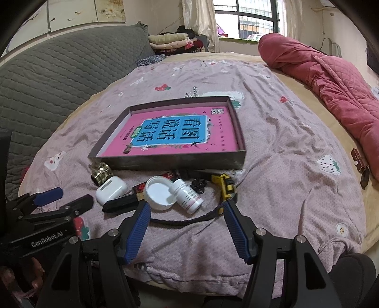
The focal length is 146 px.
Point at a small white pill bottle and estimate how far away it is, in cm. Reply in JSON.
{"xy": [187, 195], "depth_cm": 18.6}
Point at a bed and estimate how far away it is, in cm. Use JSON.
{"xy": [272, 132], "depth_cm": 28.0}
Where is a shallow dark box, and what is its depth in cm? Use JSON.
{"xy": [170, 161], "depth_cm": 22.8}
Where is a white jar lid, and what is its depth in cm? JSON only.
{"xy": [160, 193], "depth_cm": 19.7}
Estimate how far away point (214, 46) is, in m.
1.911
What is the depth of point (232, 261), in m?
0.140
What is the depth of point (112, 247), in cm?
6.2
